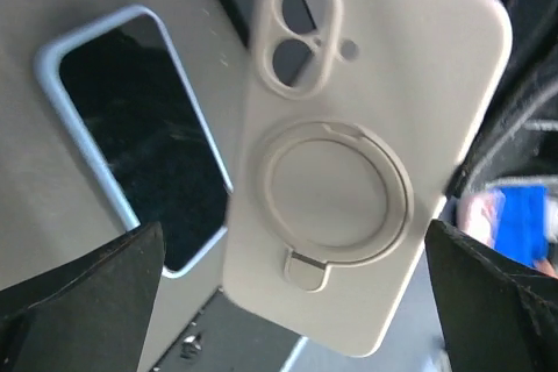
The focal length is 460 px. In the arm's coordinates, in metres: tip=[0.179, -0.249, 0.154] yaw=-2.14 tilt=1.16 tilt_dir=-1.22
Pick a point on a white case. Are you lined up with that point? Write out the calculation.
White case: at (351, 151)
Where the gripper would land if it went straight down: (72, 204)
Gap right in the picture ≈ 0.012 m
Gap up in the picture ≈ 0.027 m
Picture right, in the arm's axes = (cos(yaw), sin(yaw)) = (cos(-2.14), sin(-2.14)) = (-0.539, -0.842)
Picture up, in the arm's axes = (-sin(yaw), cos(yaw)) = (0.842, -0.539)
Move = gap right × picture right + gap up × picture up = 0.012 × (-0.539, -0.842) + 0.027 × (0.842, -0.539) = (0.016, -0.025) m
Goal = tip + move = (0.179, -0.249) + (0.016, -0.025) = (0.195, -0.274) m
Length of the move = √(0.016² + (-0.025)²) = 0.030 m
Lined up (within 0.02 m)? 0.030 ≥ 0.02, so no
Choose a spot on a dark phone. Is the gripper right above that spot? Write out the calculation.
Dark phone: at (122, 80)
Where the gripper would land if it went straight down: (72, 204)
Gap right in the picture ≈ 0.021 m
Gap up in the picture ≈ 0.065 m
Picture right, in the arm's axes = (cos(yaw), sin(yaw)) = (cos(-2.14), sin(-2.14)) = (-0.539, -0.842)
Picture up, in the arm's axes = (-sin(yaw), cos(yaw)) = (0.842, -0.539)
Move = gap right × picture right + gap up × picture up = 0.021 × (-0.539, -0.842) + 0.065 × (0.842, -0.539) = (0.043, -0.053) m
Goal = tip + move = (0.179, -0.249) + (0.043, -0.053) = (0.222, -0.302) m
Length of the move = √(0.043² + (-0.053)²) = 0.068 m
Lined up (within 0.02 m)? 0.068 ≥ 0.02, so no
